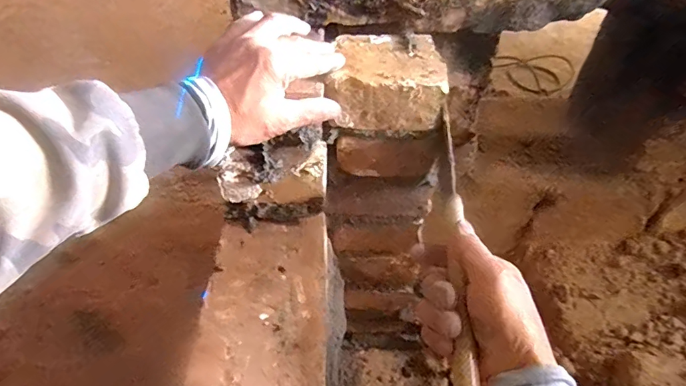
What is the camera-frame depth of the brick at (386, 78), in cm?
47.1
